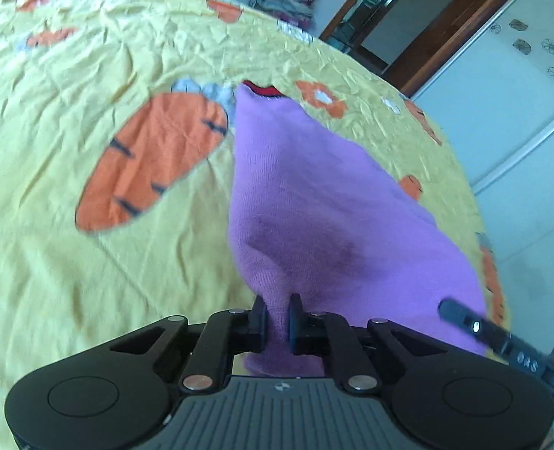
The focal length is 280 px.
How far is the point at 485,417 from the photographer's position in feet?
0.12

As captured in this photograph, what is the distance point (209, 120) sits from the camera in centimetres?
26.9

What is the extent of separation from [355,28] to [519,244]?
12.956 feet

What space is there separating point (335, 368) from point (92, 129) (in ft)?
0.83

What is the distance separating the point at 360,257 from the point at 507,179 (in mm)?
890

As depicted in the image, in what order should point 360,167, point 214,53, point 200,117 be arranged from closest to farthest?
1. point 200,117
2. point 360,167
3. point 214,53

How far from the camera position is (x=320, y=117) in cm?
37.7

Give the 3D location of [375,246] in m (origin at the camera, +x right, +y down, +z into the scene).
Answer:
(0.080, 0.017, 0.218)

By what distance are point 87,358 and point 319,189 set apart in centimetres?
20.5

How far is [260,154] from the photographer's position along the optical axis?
223 mm

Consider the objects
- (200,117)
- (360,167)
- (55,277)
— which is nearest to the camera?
(55,277)

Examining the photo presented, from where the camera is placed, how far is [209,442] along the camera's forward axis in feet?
0.13

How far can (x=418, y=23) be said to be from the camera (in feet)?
8.95

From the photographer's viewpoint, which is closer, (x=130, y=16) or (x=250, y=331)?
(x=250, y=331)

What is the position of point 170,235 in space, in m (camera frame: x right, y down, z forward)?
(-0.076, 0.007, 0.192)

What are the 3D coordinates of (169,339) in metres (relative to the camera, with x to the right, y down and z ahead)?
(-0.034, 0.036, 0.079)

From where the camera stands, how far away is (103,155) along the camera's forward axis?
194mm

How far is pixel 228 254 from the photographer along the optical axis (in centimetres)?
20.6

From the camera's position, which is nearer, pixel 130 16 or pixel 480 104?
pixel 130 16

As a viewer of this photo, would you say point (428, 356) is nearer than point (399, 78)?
Yes

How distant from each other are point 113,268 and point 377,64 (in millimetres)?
4287

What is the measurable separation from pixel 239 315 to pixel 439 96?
152.0 centimetres

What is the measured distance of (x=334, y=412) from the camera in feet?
0.16
